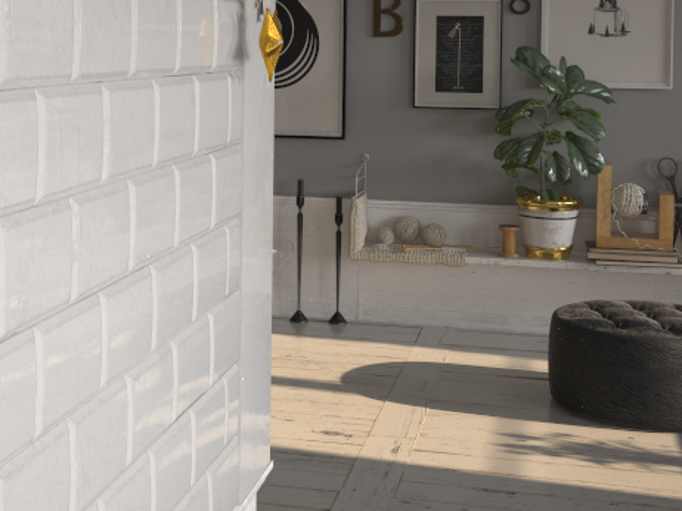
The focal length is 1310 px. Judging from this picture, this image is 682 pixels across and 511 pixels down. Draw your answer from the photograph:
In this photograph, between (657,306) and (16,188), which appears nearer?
(16,188)

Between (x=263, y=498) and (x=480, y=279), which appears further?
(x=480, y=279)

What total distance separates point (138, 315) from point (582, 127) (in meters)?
4.40

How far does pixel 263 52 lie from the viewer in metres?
2.01

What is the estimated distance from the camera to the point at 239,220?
2.16 m

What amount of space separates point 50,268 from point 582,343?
3.80 meters

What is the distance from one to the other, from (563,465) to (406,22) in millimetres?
2584

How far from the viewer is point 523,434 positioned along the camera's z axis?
4.77 meters

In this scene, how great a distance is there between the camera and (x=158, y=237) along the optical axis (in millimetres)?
1696

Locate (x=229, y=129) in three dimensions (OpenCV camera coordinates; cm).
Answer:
(-17, -20, 205)

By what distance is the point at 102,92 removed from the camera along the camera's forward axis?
1.47m

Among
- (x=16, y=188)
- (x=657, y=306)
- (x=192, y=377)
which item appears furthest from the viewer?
(x=657, y=306)

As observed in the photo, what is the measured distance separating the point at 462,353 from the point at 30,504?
4.69m

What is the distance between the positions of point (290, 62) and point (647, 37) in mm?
1676

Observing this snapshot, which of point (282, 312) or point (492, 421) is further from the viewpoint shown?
point (282, 312)

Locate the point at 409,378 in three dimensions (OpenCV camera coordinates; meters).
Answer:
(0.27, 0.49, 5.47)

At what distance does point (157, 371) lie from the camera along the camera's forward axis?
67.9 inches

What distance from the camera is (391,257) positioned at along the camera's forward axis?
6.17 meters

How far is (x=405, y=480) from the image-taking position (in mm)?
4245

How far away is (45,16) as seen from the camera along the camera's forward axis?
1.27 m

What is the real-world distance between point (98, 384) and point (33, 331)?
8.0 inches

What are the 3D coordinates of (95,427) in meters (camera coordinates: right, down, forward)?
(-0.28, 0.19, 1.50)

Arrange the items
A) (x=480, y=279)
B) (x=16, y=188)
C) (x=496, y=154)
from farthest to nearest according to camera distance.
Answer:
(x=480, y=279), (x=496, y=154), (x=16, y=188)
